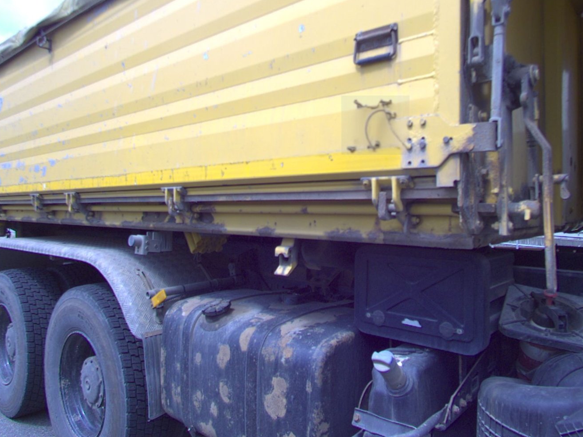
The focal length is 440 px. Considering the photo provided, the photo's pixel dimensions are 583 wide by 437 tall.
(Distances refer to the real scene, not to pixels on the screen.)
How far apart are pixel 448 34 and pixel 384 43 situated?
219 mm

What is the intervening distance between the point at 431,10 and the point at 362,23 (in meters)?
0.17

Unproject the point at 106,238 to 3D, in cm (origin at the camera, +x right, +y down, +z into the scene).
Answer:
(-117, 12, 278)

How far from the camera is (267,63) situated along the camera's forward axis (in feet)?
4.75

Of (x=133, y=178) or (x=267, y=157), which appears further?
(x=133, y=178)

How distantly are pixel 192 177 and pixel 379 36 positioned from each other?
1.11 meters

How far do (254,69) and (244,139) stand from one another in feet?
1.31

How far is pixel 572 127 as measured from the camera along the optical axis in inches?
43.5

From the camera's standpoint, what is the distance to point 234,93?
1853mm

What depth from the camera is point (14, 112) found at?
2.88m

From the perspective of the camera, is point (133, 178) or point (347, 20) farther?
point (133, 178)

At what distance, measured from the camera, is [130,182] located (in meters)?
2.20

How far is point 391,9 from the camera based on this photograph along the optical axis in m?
1.02

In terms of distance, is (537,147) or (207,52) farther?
(207,52)

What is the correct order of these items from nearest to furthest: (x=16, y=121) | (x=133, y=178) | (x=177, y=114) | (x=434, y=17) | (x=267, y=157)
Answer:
1. (x=434, y=17)
2. (x=267, y=157)
3. (x=177, y=114)
4. (x=133, y=178)
5. (x=16, y=121)

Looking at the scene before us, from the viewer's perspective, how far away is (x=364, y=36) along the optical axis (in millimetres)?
1204

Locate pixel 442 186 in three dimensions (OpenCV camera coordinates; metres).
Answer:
(0.36, -0.08, 1.06)

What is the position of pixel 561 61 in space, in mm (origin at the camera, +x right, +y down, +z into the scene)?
(697, -396, 1130)

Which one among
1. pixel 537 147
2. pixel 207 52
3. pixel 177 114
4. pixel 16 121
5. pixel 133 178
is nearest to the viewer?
pixel 537 147

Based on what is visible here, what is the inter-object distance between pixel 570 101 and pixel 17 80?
3.13 meters

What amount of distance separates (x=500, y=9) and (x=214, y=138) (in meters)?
1.18

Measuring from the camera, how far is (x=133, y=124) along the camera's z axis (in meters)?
1.69

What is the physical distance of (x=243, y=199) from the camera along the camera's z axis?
62.5 inches
